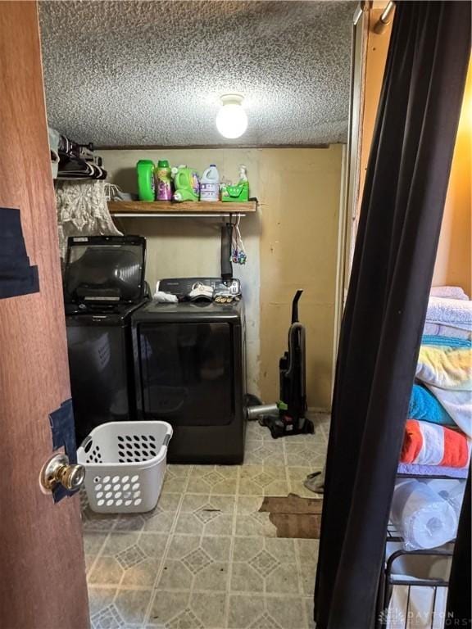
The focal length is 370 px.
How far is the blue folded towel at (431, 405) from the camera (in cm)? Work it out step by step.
Endpoints: (408, 414), (455, 423)
Actual size ≈ 13.0 cm
Apparent size = √((455 − 408)² + (423 − 414)²) = 48 px
Distance from the camera = focal length × actual size / apparent size = 370 × 13.0 / 48 = 100.2 cm
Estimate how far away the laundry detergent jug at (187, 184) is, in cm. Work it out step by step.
Endpoints: (184, 165), (184, 202)
Actual size ≈ 25.9 cm
Apparent size = 202 − 165 = 37 px
Distance from the camera = focal length × actual size / apparent size = 370 × 25.9 / 37 = 259.0 cm
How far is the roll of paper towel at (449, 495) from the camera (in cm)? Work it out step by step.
Endpoints: (458, 479), (458, 520)
Actual size ≈ 11.5 cm
Apparent size = 520 − 479 = 41 px
Distance from the camera = focal length × actual size / apparent size = 370 × 11.5 / 41 = 103.8 cm
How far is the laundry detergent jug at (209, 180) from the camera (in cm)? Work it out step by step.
Endpoints: (210, 164), (210, 201)
Actual size ≈ 26.1 cm
Apparent size = 201 − 164 = 37 px
Distance from the camera = focal length × actual size / apparent size = 370 × 26.1 / 37 = 261.0 cm
